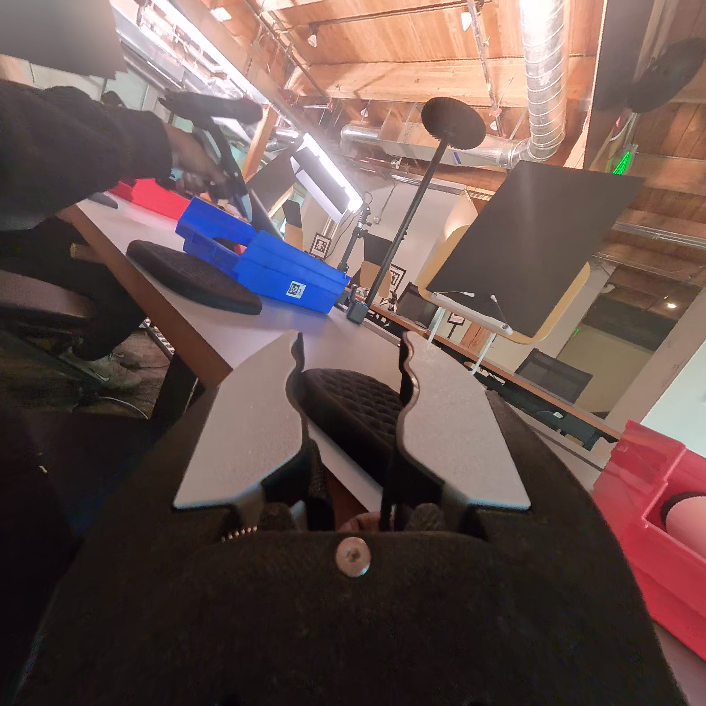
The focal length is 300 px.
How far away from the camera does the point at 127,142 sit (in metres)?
0.340

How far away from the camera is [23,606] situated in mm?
132

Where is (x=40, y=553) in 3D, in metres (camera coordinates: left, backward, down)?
(0.155, -0.147, 0.100)

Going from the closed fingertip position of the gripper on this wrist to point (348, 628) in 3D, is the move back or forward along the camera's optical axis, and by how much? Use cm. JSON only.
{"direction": "back", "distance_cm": 10.2}

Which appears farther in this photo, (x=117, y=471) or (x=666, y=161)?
(x=666, y=161)

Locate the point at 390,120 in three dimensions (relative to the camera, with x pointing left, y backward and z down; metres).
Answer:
(-0.502, -3.981, -3.126)

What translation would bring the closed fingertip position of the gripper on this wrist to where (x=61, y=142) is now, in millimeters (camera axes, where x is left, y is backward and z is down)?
(284, -144, -197)

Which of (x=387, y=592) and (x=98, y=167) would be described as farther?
(x=98, y=167)

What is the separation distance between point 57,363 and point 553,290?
155.4 centimetres

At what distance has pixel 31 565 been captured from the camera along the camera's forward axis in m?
0.141

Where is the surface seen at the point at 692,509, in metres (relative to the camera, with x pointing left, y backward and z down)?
(-0.345, -0.302, 0.159)

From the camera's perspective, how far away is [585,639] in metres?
0.041

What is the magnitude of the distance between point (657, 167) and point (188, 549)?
5.035m

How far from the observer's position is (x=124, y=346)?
151.7 centimetres

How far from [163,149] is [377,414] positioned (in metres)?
0.437

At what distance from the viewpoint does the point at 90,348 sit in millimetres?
1065

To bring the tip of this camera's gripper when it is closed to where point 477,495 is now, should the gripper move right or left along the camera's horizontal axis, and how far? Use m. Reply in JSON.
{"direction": "right", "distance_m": 0.027}

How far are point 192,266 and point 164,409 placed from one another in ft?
1.654

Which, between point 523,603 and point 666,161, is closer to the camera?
point 523,603

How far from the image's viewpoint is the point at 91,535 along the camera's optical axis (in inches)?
2.21

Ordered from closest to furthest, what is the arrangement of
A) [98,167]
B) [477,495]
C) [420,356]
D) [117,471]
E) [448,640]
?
1. [448,640]
2. [477,495]
3. [420,356]
4. [117,471]
5. [98,167]

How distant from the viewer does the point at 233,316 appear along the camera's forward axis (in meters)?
0.351

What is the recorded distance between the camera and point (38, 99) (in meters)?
0.279

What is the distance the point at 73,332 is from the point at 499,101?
401.8 cm

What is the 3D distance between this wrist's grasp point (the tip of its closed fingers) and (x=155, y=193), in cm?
147.2

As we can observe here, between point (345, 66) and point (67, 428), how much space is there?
565.3cm

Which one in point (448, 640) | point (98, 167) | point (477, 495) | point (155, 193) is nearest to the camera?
point (448, 640)
